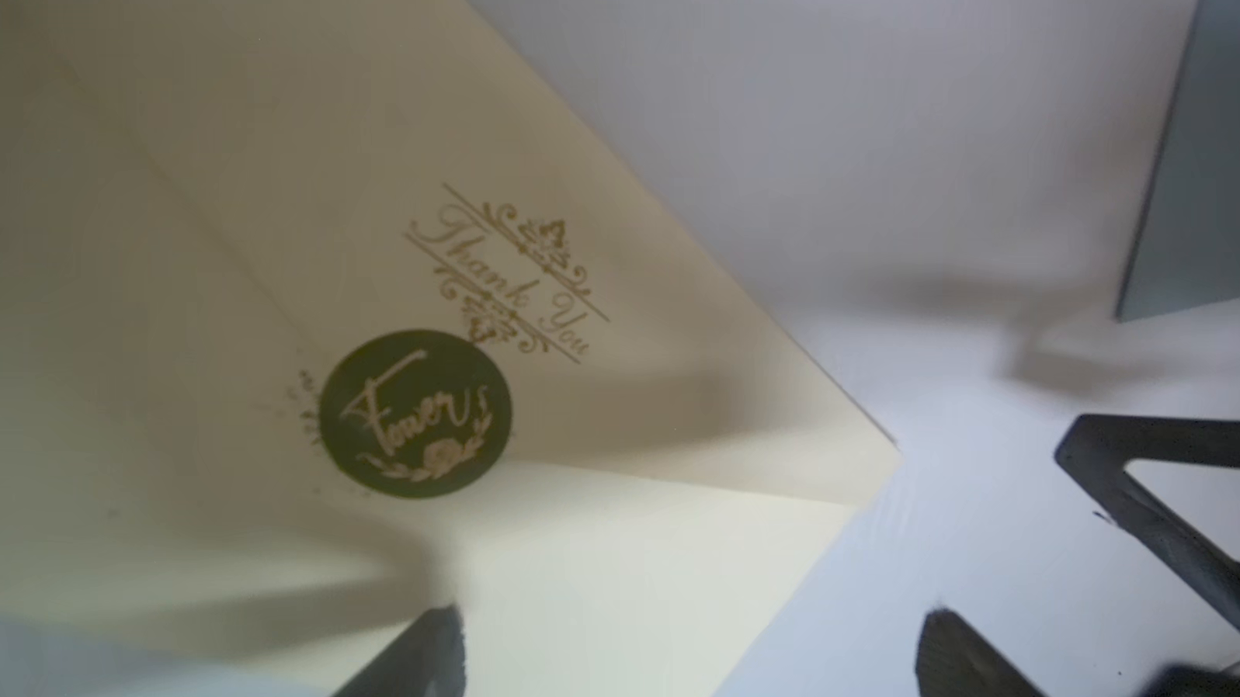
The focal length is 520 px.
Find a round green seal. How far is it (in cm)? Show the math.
Location: (417, 408)
Edge pixels: (407, 330), (422, 496)
Span in the image = √((422 - 407)² + (496 - 330)²) = 167 px
Real span ≈ 3.0 cm
Depth = focal length × real span / span in the image = 520 × 3.0 / 167 = 9.3 cm
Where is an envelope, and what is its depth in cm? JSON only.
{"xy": [267, 165], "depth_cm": 7.5}
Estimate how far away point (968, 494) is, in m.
0.168
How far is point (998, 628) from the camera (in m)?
0.206
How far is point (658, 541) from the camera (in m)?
0.125
